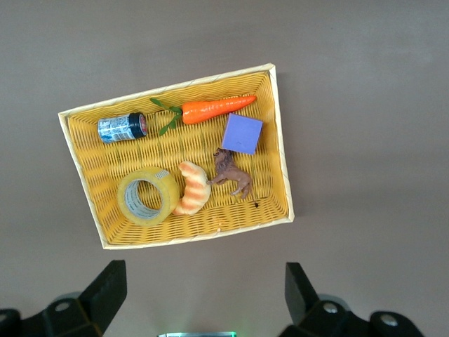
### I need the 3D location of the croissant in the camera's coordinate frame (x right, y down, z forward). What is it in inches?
(-2.2, 1.8, 21.1)

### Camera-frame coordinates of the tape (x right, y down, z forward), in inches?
(-6.1, 3.7, 21.1)

